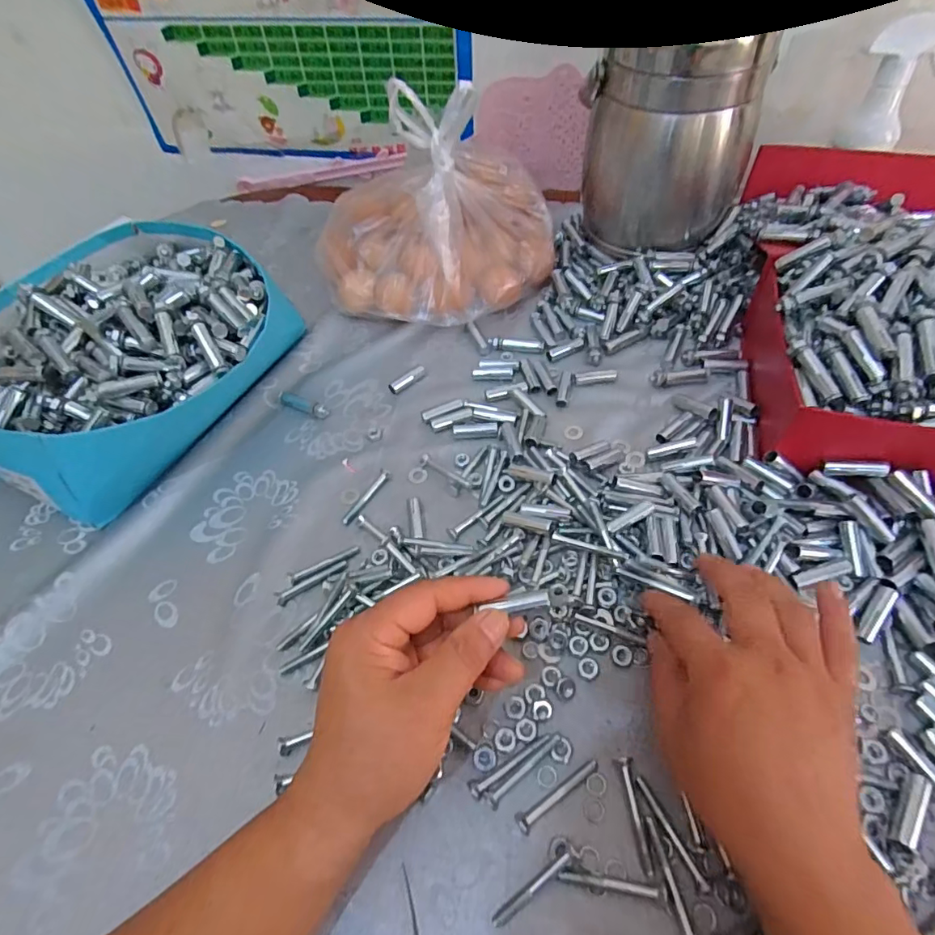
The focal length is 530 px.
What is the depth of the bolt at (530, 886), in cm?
27.7
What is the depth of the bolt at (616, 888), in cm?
27.5
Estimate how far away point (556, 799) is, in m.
0.299
